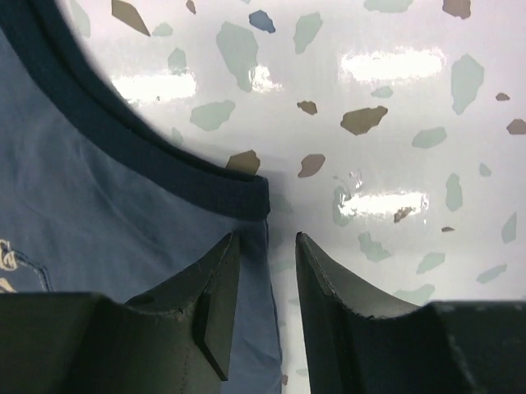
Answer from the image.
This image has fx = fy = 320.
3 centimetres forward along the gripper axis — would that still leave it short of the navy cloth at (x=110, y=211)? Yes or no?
No.
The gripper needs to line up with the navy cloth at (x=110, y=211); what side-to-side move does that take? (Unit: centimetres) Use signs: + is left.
8
